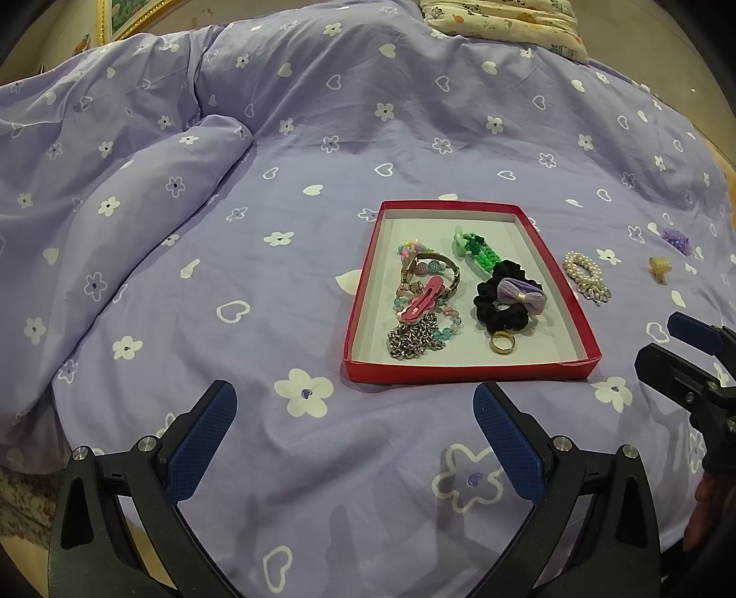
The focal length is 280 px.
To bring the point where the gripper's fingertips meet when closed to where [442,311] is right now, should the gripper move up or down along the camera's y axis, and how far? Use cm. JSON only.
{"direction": "up", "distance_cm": 2.7}

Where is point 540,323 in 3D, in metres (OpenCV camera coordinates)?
(0.177, 0.020, 0.230)

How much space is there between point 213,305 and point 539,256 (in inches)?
15.35

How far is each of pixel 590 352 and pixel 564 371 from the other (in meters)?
0.04

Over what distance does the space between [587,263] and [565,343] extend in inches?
6.01

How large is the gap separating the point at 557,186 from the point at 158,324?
0.69 metres

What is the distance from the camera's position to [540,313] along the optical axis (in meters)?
0.24

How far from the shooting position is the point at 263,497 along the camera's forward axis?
0.483 feet

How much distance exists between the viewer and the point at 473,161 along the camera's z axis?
481 millimetres

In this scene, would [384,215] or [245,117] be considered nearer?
[384,215]

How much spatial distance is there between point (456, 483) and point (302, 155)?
24.74 inches

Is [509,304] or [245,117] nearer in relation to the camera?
[509,304]

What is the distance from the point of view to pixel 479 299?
0.25m

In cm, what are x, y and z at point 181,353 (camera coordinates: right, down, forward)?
(-17.5, 5.1, 24.4)

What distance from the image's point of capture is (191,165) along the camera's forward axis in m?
0.46

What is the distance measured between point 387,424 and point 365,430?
0.045 ft

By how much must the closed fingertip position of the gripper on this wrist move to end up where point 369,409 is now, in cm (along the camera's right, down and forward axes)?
(0.9, 3.4, 4.5)

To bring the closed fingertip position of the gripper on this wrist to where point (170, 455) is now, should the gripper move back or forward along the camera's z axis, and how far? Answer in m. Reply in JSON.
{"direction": "back", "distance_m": 0.072}

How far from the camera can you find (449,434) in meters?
0.14

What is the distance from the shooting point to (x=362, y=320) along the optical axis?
0.26m

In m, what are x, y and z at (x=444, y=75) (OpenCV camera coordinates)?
(0.187, -0.479, 0.432)

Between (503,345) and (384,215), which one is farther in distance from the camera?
(384,215)

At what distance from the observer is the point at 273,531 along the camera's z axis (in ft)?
0.43

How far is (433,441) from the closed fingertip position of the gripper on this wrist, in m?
0.06

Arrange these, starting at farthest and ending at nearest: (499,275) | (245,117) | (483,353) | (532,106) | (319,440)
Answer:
(245,117)
(532,106)
(499,275)
(483,353)
(319,440)

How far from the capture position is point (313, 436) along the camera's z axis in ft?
0.54

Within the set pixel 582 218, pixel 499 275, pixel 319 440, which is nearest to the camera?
pixel 319 440
